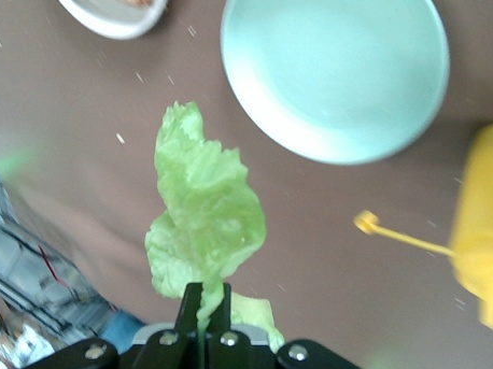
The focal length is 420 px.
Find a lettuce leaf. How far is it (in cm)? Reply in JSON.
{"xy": [210, 227], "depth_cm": 14.5}
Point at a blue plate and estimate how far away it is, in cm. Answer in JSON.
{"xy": [335, 46], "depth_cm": 36.4}
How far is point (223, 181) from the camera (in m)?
0.146
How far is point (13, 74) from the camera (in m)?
0.664
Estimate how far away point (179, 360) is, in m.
0.108
